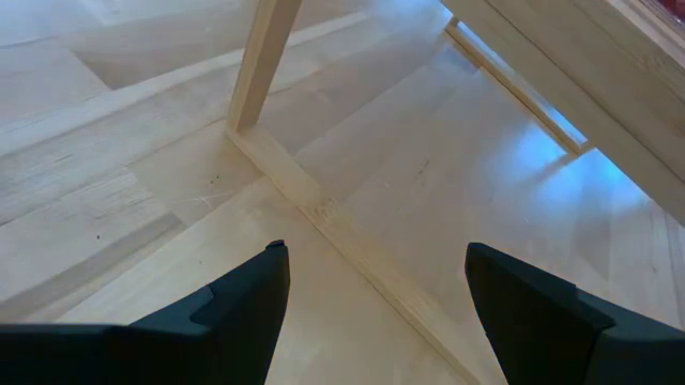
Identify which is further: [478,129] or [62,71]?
[478,129]

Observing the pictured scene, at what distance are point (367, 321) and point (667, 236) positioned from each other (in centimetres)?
47.1

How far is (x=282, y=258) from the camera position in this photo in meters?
0.094

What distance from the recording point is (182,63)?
0.234 metres

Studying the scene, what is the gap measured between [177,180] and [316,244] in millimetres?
87

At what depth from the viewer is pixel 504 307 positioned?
0.084 meters

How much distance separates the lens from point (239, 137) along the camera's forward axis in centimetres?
22.4

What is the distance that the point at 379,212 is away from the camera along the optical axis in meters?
0.248

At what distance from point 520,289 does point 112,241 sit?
17.3cm

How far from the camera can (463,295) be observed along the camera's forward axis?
0.244 meters

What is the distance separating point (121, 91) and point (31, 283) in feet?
0.380

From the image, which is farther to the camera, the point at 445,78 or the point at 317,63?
the point at 445,78

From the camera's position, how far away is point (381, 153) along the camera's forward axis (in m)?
0.280

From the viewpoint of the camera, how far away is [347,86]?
0.304m

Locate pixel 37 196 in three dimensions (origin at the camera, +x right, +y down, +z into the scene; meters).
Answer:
(-0.141, 0.000, 0.157)

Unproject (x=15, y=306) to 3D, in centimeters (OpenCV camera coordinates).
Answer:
(-13.1, 4.4, 13.7)

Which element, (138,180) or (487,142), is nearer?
(138,180)

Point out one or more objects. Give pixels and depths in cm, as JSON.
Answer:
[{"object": "shelf leg", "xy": [257, 64], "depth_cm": 18.1}]
